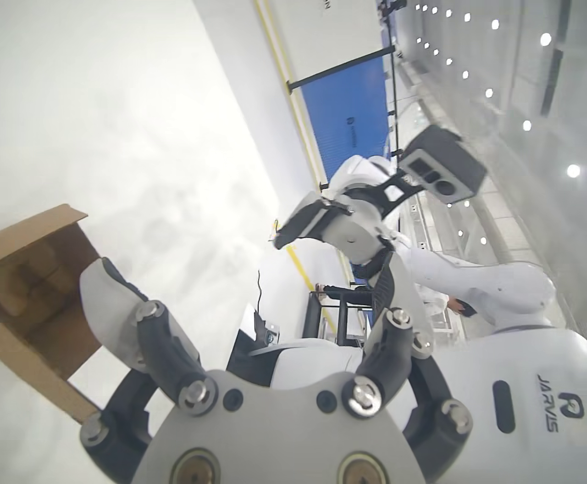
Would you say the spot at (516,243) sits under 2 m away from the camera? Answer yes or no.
no

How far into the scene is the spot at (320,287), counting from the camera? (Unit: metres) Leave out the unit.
2.87

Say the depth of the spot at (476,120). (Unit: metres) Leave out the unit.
4.48

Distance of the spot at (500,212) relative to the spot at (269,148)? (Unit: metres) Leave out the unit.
5.27

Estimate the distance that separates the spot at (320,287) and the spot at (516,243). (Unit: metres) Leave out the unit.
4.06

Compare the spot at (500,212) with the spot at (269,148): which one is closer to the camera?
spot at (269,148)

